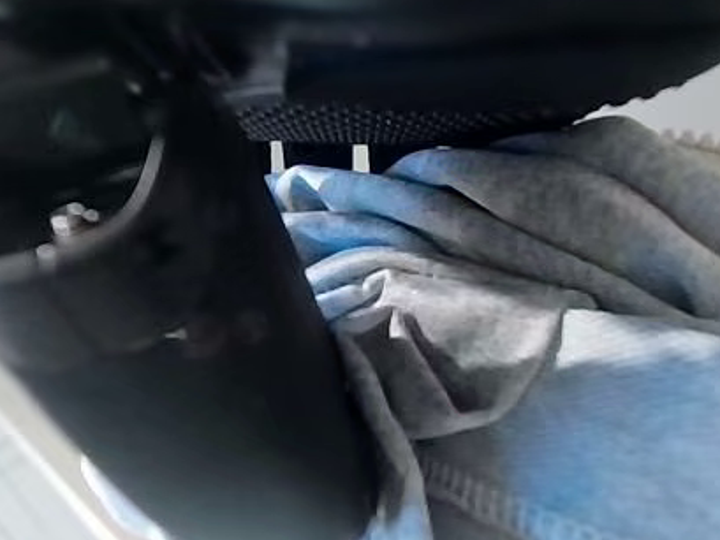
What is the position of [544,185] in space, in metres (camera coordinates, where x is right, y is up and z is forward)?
(0.030, 0.013, 0.086)

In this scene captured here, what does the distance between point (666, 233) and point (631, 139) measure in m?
0.016

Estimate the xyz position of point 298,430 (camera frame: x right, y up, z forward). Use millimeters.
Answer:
(-8, -21, 68)

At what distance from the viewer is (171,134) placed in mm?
51

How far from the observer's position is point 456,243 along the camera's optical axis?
91 mm

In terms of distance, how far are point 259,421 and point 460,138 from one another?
0.055 meters

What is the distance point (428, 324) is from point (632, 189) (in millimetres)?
40

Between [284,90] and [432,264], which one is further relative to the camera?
[432,264]

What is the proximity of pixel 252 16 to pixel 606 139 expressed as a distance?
0.063m

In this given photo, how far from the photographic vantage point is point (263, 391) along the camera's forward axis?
0.064 metres

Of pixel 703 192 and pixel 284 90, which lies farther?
pixel 703 192

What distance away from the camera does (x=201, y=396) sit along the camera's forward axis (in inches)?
2.43

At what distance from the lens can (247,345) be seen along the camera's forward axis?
0.200 ft

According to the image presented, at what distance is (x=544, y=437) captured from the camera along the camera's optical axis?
0.253ft

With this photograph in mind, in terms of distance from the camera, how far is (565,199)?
86 mm

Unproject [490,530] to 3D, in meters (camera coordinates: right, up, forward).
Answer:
(0.019, -0.039, 0.076)

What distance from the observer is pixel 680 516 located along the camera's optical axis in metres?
0.066

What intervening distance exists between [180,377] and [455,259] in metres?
0.051

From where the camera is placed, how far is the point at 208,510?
7.1cm

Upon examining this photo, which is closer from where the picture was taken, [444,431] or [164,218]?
[164,218]

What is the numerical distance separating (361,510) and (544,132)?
68mm
